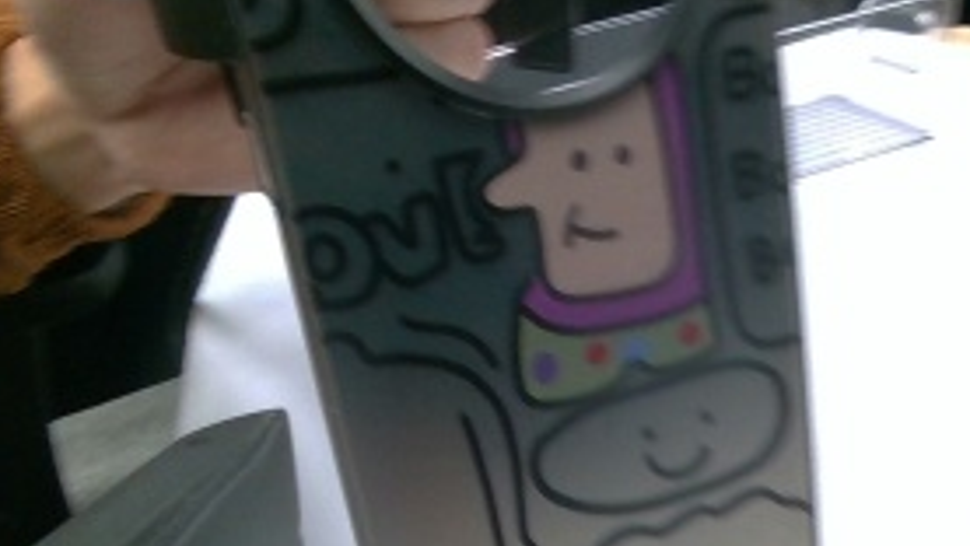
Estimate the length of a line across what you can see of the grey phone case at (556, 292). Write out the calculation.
True size ~ 6.4 cm
Endpoints: (320, 374), (790, 213)
Size in pixels = sqrt((790 - 320)**2 + (374 - 213)**2) = 497 px
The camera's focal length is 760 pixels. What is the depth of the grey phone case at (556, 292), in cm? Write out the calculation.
Distance = focal length * true size / size in pixels = 760 * 6.4 / 497 = 9.8 cm
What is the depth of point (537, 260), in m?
0.095
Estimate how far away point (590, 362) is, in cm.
10.0
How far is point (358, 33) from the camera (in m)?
0.081
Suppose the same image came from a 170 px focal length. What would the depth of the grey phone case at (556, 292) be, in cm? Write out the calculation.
Distance = focal length * true size / size in pixels = 170 * 6.4 / 497 = 2.2 cm
